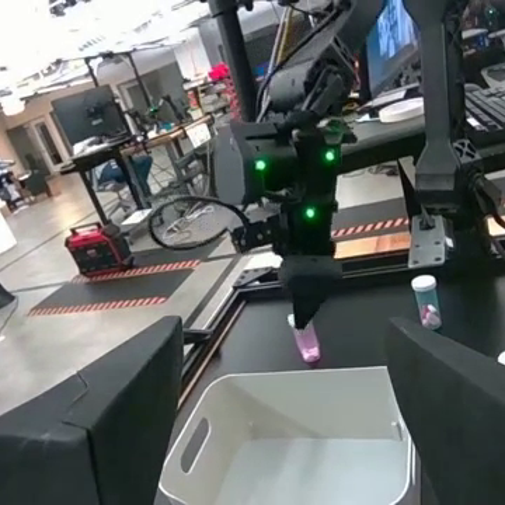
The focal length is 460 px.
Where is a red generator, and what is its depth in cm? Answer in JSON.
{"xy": [96, 246], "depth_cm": 368.7}
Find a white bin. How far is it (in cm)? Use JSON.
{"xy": [307, 443], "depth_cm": 44.3}
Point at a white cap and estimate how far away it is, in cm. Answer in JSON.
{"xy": [424, 282], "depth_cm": 53.5}
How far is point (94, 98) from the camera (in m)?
3.860
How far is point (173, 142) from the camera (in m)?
4.223
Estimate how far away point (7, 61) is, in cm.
469.3
